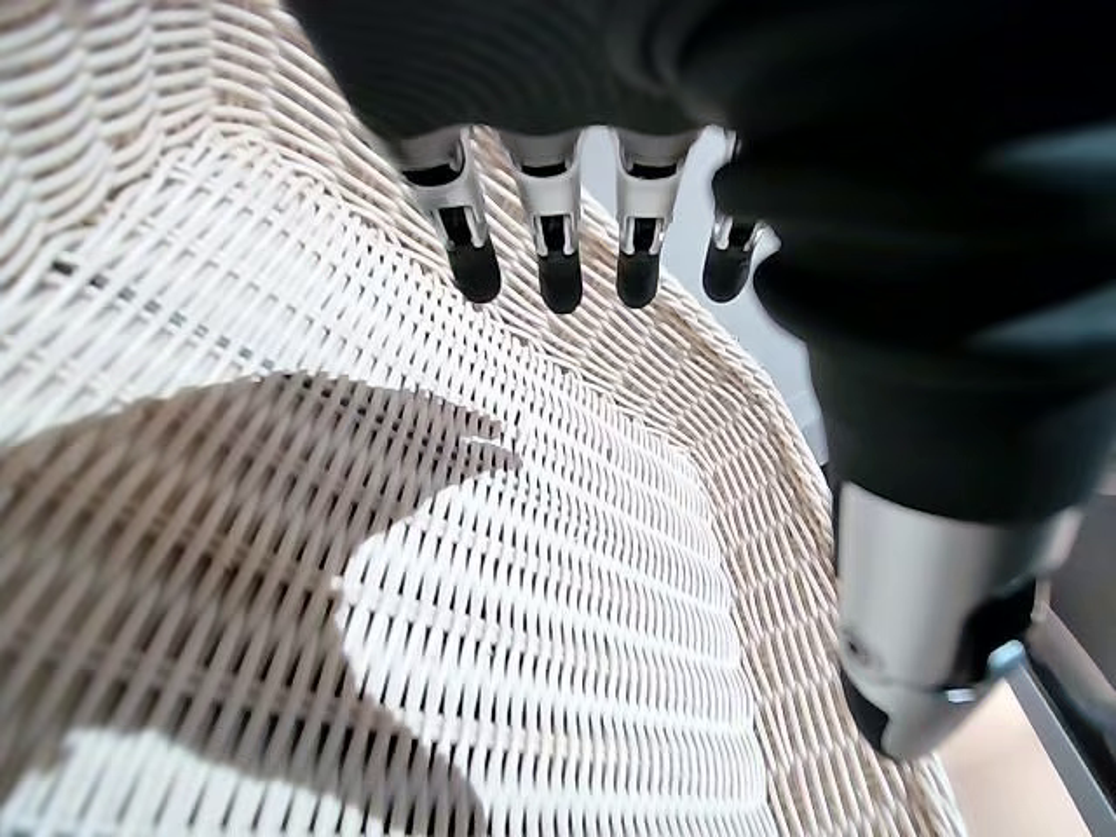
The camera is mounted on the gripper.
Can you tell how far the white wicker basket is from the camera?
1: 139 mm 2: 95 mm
1: 139 mm
